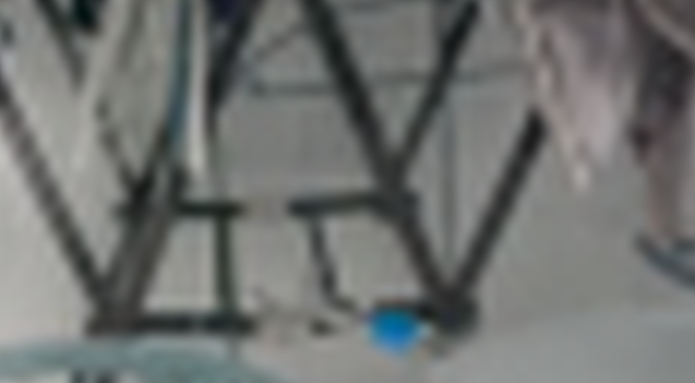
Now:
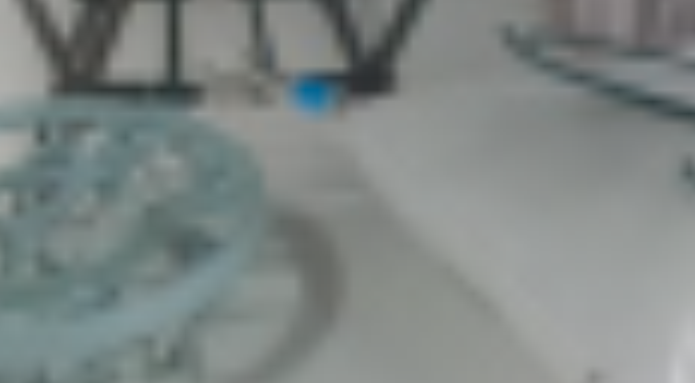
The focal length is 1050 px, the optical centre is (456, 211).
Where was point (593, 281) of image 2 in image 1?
out of view
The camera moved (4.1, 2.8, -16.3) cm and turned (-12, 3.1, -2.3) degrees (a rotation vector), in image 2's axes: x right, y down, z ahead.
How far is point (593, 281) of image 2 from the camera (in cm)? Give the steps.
Same point in image 1: out of view, so can't triangulate
Depth by eye ~ 56.2 cm
